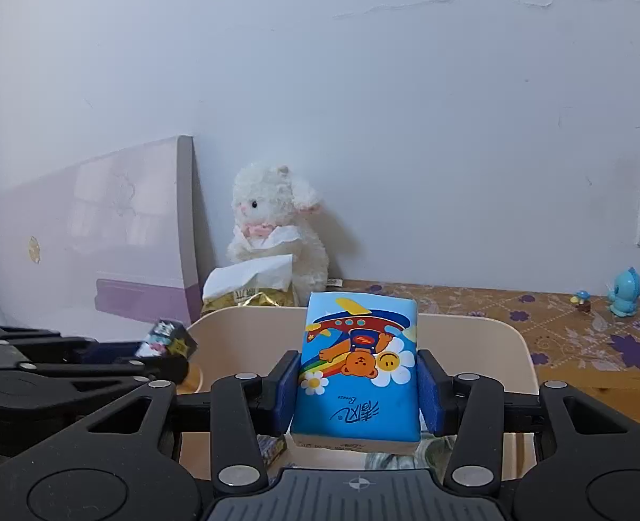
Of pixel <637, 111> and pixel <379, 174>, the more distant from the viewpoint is pixel <379, 174>.
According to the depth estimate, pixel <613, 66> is 39.2 centimetres from the camera.
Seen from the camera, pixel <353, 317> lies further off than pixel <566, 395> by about 6.8 centimetres.
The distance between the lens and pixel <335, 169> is 64.1 centimetres.
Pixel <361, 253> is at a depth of 67.8 centimetres.
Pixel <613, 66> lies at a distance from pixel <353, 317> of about 54.7 centimetres.
